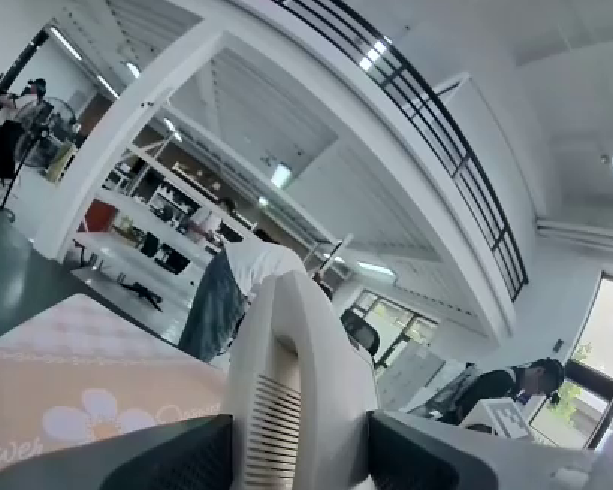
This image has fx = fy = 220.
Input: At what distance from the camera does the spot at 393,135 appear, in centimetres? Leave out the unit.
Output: 194.0
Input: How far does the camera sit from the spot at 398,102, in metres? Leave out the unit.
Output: 2.245
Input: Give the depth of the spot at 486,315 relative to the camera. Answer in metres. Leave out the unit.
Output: 2.406
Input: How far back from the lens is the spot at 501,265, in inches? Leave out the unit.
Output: 105.8
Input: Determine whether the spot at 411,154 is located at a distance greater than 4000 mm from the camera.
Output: no
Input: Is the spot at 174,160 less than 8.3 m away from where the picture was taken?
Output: yes
